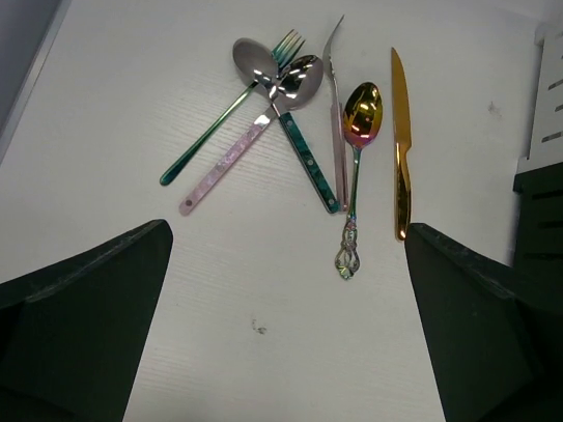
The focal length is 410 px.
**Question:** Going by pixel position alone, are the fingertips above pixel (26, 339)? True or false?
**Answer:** True.

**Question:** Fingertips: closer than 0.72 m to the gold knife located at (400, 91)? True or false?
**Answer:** True.

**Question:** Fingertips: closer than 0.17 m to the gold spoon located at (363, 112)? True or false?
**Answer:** False.

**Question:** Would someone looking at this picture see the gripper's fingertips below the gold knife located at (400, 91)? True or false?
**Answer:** True.

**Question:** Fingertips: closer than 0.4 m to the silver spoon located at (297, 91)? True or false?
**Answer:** True.

